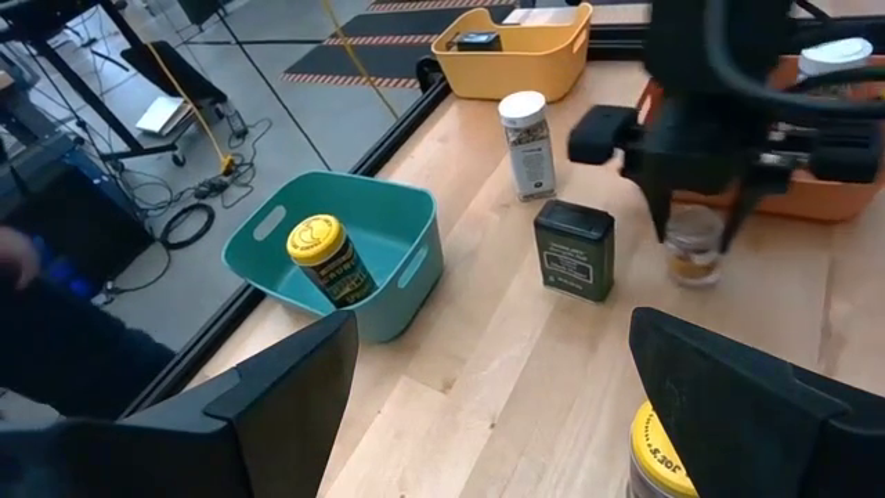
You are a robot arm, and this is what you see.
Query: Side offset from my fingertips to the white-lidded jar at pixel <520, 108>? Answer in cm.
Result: 5.9 cm to the right.
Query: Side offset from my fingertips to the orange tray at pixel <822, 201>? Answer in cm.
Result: 29.3 cm to the right.
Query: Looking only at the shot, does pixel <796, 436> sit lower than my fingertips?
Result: Yes.
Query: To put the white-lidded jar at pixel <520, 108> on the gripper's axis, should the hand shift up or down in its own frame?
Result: Up.
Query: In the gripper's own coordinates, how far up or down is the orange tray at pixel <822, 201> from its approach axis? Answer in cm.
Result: 2.7 cm down.
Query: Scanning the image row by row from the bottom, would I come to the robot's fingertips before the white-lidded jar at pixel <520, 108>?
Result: Yes.
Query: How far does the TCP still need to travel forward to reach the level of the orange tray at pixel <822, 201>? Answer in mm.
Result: About 256 mm.
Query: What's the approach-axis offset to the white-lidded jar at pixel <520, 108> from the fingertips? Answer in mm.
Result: About 350 mm.
